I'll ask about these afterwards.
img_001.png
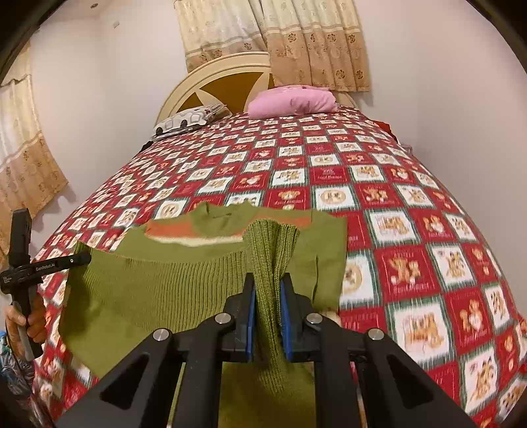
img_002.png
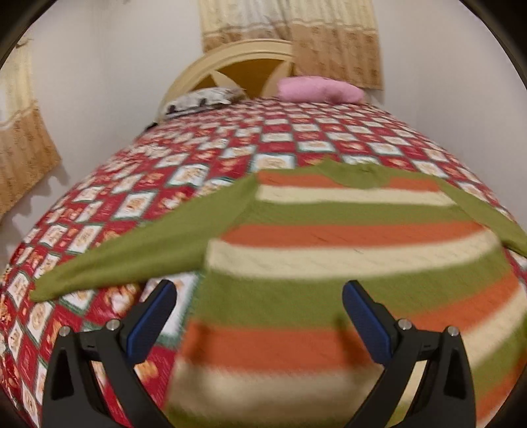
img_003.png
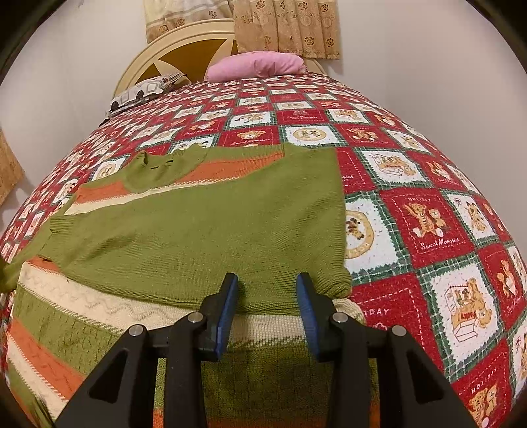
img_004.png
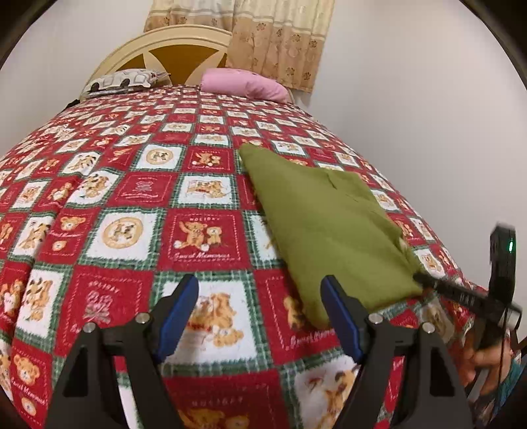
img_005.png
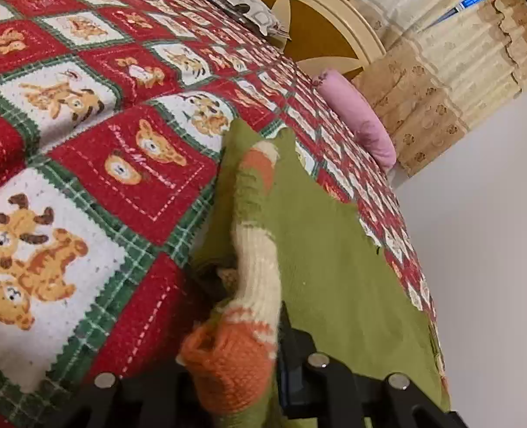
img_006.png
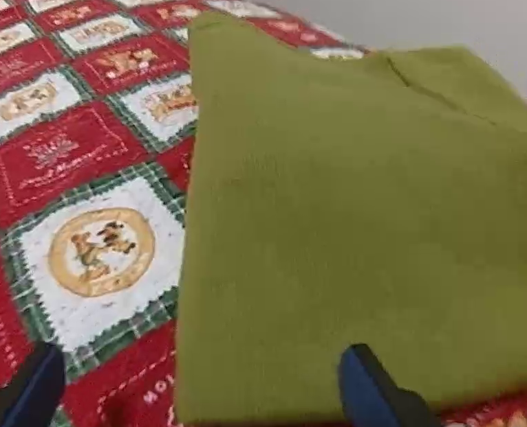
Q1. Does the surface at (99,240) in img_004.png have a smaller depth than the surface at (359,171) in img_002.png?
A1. Yes.

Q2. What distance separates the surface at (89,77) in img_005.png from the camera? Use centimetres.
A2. 15

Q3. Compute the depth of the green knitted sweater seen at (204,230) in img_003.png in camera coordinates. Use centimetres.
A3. 16

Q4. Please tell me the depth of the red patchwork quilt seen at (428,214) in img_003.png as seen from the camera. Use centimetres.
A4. 16

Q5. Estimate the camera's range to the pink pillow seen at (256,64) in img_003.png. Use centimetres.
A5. 82

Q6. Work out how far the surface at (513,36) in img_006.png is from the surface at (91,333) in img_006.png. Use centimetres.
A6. 123

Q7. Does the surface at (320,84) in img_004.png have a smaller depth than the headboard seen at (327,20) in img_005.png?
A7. No.

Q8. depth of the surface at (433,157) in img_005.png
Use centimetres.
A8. 159

